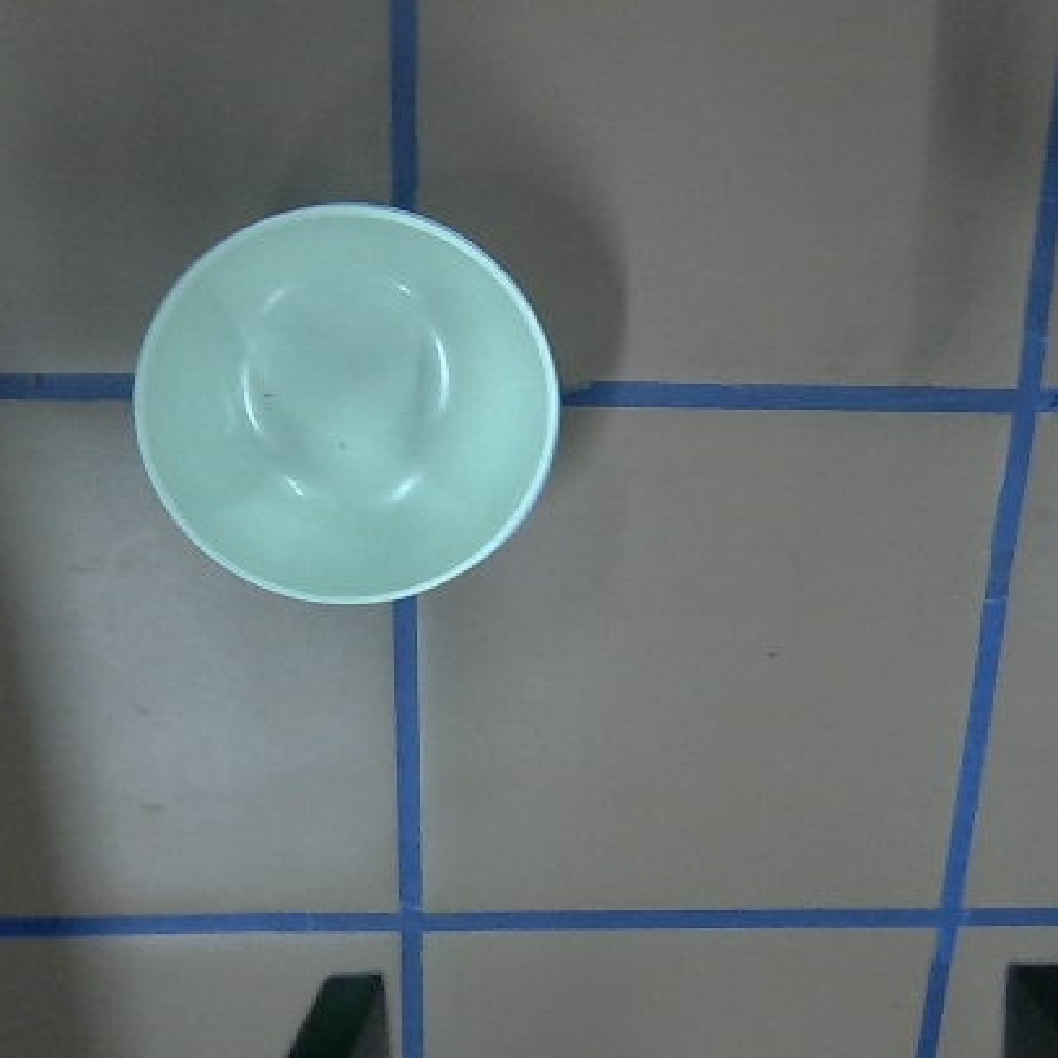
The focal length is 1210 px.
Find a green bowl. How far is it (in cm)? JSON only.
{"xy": [346, 372], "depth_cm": 44.9}
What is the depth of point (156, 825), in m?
0.52
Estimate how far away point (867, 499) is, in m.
0.49
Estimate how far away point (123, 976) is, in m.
0.54
